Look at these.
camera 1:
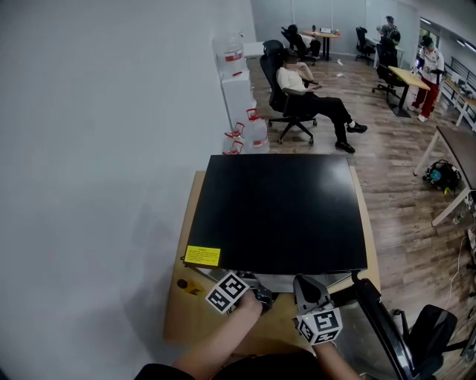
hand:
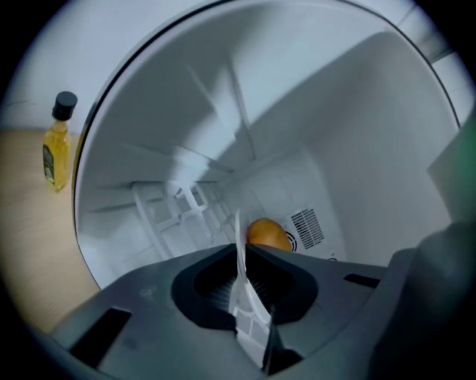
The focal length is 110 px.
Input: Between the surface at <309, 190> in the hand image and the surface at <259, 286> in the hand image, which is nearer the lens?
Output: surface at <259, 286> in the hand image
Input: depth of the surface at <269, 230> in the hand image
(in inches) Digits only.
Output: 5.5
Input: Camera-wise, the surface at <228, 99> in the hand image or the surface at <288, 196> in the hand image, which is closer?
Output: surface at <228, 99> in the hand image
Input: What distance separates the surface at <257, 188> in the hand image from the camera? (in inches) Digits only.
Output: 8.1
